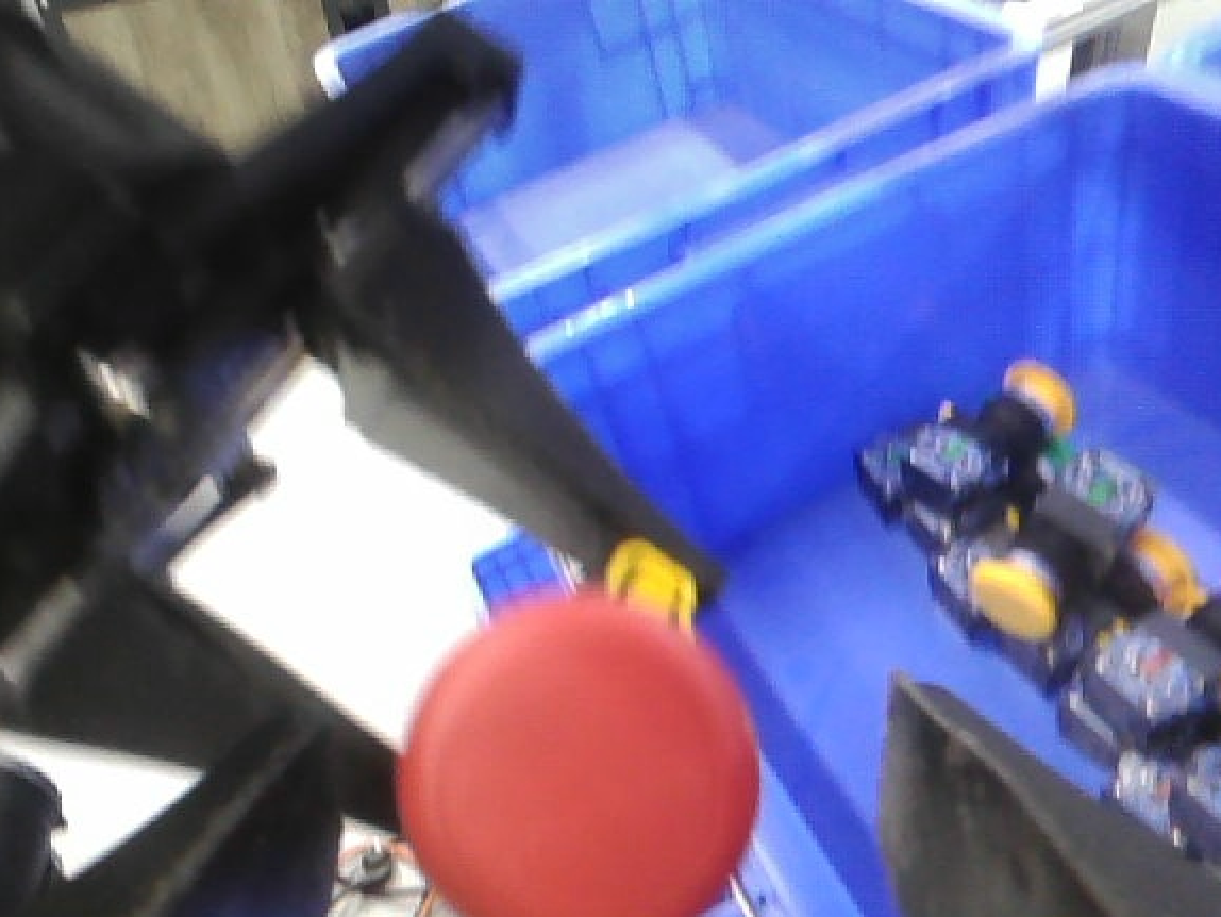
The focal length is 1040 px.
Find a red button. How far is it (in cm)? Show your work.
Location: (581, 760)
Edge pixels: (421, 703), (737, 861)
Span in pixels = sqrt((737 - 421)^2 + (861 - 703)^2) = 353 px
True span ≈ 3.6 cm
Distance from the camera = focal length * true span / span in pixels = 1040 * 3.6 / 353 = 10.6 cm
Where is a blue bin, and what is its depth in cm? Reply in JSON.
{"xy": [675, 118], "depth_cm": 90.2}
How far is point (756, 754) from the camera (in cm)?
11.1
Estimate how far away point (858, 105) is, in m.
0.69
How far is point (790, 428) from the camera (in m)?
0.51
